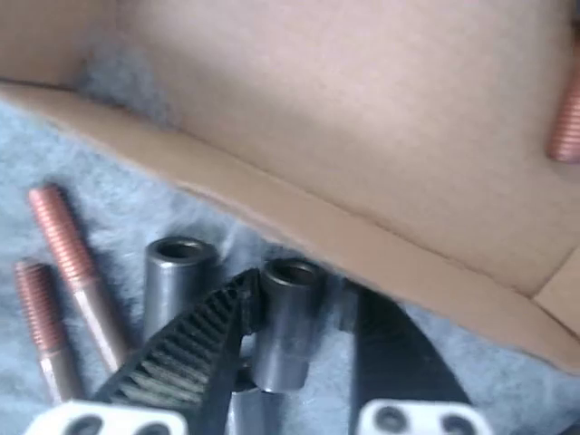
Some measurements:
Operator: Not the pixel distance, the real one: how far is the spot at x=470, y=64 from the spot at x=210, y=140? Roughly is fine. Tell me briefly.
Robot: They're about 75mm apart.
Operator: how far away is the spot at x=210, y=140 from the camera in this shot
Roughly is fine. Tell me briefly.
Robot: I'd estimate 119mm.
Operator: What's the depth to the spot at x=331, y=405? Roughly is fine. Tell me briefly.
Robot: Estimated at 136mm.
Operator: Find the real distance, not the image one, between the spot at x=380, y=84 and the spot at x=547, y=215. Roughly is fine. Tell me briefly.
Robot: About 61mm.
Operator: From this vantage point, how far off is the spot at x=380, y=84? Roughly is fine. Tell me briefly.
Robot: I'd estimate 113mm.
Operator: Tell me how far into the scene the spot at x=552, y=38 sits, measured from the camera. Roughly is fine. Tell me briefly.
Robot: Roughly 108mm.
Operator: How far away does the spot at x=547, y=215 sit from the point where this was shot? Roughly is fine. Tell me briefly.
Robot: Looks like 118mm.
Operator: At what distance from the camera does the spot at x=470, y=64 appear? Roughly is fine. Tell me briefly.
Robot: That's 111mm.
